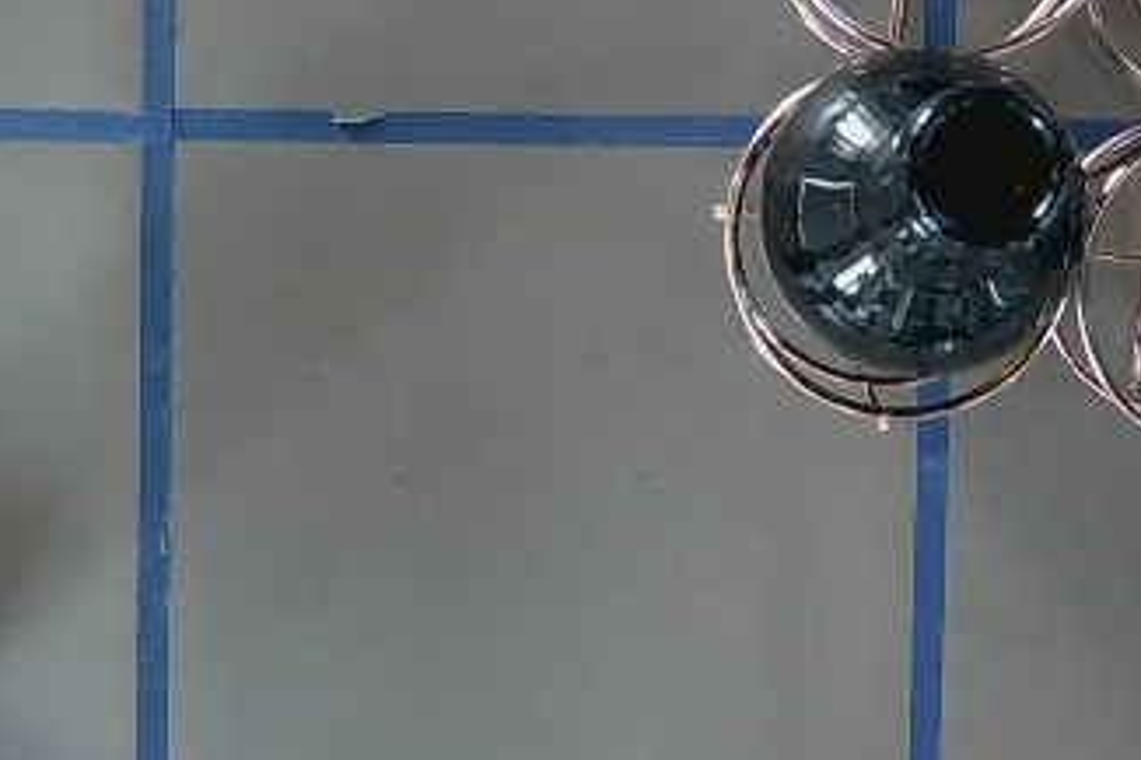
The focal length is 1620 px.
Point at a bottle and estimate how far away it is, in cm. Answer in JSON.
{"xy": [922, 176], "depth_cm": 25.1}
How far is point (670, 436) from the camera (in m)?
0.509
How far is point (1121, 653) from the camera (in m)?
0.511
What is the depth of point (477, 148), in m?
0.506
